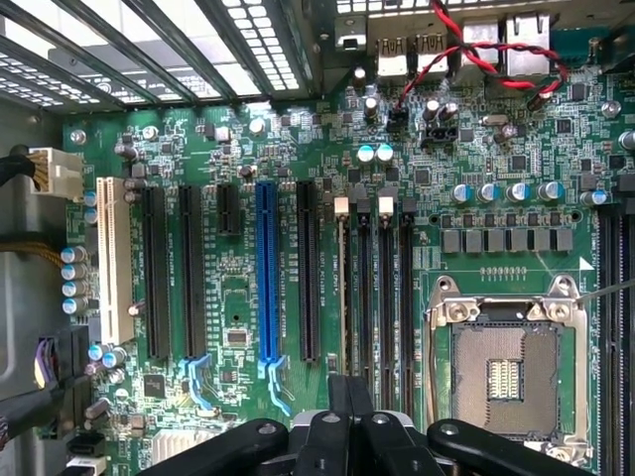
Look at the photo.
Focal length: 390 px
> ok so point <539, 25> and point <584, 400>, which one is further away from the camera in this shot
Answer in a sentence.
Comparing point <539, 25> with point <584, 400>, the object at greater depth is point <584, 400>.
> Find the depth of point <468, 254>. Answer in a sentence.
Point <468, 254> appears at a camera distance of 19.2 cm.
> Roughly how far is point <67, 453> from point <539, 25> in the actual scene? Answer in a sentence.
The segment joining point <67, 453> and point <539, 25> has a length of 31.0 cm.
> Range to point <67, 453>? Answer in a sentence.
Relative to the camera, point <67, 453> sits at a depth of 21.2 cm.
